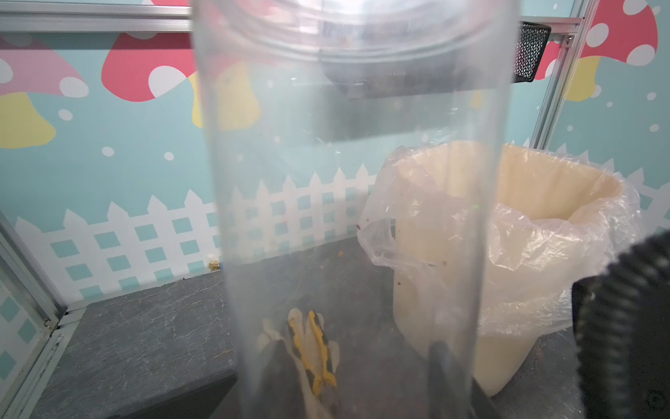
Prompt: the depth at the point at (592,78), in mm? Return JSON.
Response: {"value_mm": 625}

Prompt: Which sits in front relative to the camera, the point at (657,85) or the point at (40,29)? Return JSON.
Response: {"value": "point at (40,29)"}

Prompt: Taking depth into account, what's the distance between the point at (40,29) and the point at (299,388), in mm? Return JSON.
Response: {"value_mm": 530}

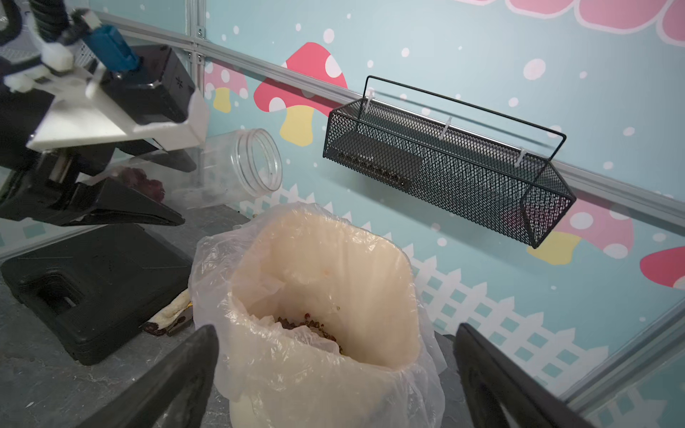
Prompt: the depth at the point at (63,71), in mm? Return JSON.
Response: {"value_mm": 118}

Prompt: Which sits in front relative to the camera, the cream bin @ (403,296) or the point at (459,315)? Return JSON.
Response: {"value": "cream bin @ (403,296)"}

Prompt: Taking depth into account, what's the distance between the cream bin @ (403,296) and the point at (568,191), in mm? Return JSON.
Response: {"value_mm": 261}

